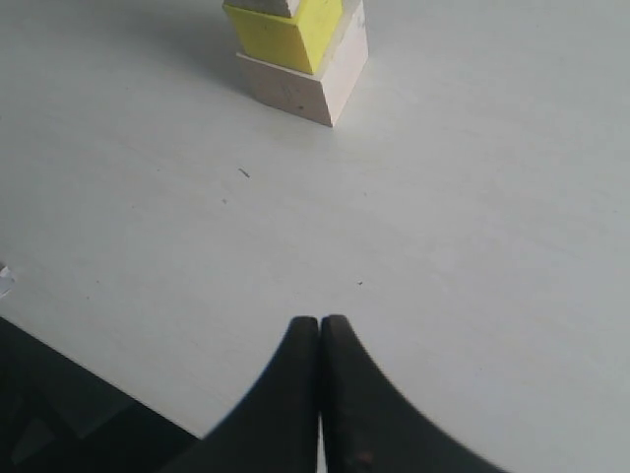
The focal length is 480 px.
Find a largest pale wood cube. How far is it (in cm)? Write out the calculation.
Location: (316, 98)
Endpoints: (261, 101), (367, 49)
Size in pixels = sqrt((367 - 261)^2 + (101 - 49)^2) = 118 px
Actual size ≈ 10.9 cm
Depth = focal length * actual size / size in pixels = 480 * 10.9 / 118 = 44.3 cm
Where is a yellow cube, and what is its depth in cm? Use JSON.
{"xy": [293, 43], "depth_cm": 34.7}
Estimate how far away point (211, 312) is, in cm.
42.1
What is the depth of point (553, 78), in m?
0.424
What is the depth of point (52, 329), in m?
0.444
